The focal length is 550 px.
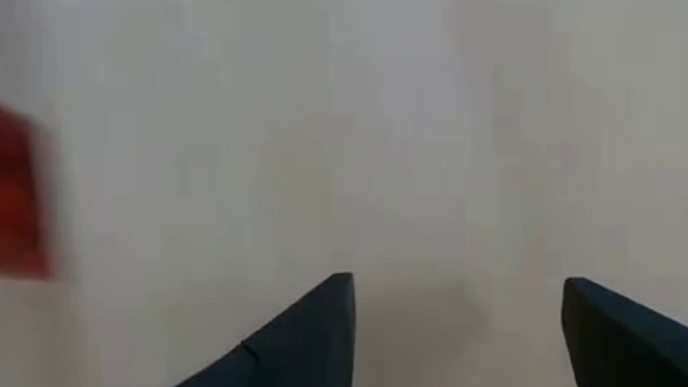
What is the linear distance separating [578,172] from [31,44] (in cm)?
29.9

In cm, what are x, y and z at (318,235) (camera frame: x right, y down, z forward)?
(-1.2, 2.1, 27.9)

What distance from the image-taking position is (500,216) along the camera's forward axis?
0.868ft

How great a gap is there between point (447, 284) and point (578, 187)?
0.266 feet

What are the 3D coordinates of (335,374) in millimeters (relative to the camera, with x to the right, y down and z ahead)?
(-1, 28, 86)

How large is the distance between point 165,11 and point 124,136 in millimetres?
72

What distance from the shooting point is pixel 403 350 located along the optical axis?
26.2 cm

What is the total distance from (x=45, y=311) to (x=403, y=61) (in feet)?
0.724

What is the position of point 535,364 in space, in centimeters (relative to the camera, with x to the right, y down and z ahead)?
(9.1, 8.1, 25.0)

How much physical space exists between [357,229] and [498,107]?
0.311 ft

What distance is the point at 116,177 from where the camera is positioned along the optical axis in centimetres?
30.2

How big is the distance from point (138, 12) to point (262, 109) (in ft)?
0.297

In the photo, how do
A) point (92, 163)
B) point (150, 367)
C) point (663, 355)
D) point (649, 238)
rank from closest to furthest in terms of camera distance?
point (663, 355) < point (649, 238) < point (150, 367) < point (92, 163)

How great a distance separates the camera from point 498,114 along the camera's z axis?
274 millimetres

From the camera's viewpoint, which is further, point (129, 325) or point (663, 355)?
point (129, 325)

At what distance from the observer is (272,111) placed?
0.966 ft

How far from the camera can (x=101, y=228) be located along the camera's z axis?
29.9cm

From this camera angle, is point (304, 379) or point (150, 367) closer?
point (304, 379)

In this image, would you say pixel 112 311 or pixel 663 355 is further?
pixel 112 311

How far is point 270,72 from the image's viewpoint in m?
0.298

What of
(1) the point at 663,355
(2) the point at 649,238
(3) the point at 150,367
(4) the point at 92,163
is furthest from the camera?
(4) the point at 92,163

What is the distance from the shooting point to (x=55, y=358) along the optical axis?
0.291 metres

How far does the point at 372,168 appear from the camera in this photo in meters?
0.280
